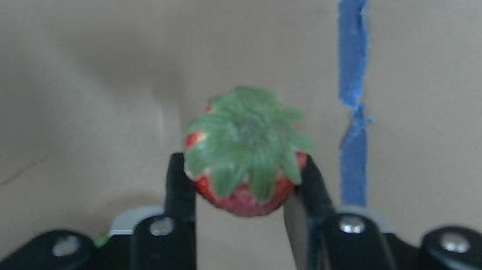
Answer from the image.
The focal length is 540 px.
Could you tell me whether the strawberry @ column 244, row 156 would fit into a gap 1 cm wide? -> no
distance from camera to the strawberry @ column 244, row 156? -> 13.2 cm, roughly.
